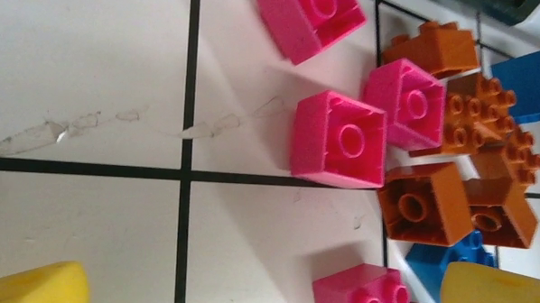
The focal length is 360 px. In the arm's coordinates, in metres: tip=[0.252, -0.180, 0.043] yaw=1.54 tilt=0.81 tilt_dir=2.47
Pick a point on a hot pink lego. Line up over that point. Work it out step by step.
Hot pink lego: pixel (361, 300)
Going straight down, the gripper lands at: (206, 262)
Gap right in the image: about 0.051 m
Gap up in the image: about -0.014 m
Image right, in the arm's axes = (cos(yaw), sin(yaw)) = (cos(1.54), sin(1.54)) = (0.031, 1.000)
Image up, in the arm's axes = (-sin(yaw), cos(yaw)) = (-1.000, 0.031)
Move = gap right * image right + gap up * image up = 0.051 * (0.031, 1.000) + (-0.014) * (-1.000, 0.031) = (0.016, 0.051) m
New position = tip + move = (0.252, -0.180) + (0.016, 0.051) = (0.268, -0.129) m
Length of the move = sqrt(0.016^2 + 0.051^2) = 0.053 m
Lined up before moving (within 0.02 m)? 0.053 >= 0.02, so no
